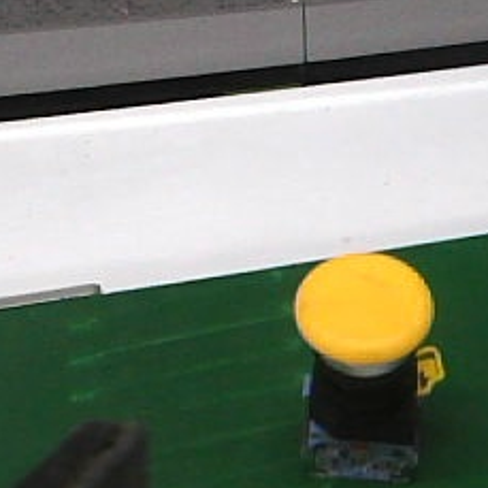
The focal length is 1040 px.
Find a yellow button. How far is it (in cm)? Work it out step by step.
Location: (363, 307)
Endpoints: (295, 308), (433, 308)
Size in pixels = 433 - 295 = 138 px
Actual size ≈ 3.8 cm
Depth = focal length · actual size / size in pixels = 1040 · 3.8 / 138 = 28.6 cm
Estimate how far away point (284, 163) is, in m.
0.530
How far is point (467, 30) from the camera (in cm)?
57.7
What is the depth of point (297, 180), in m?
0.522
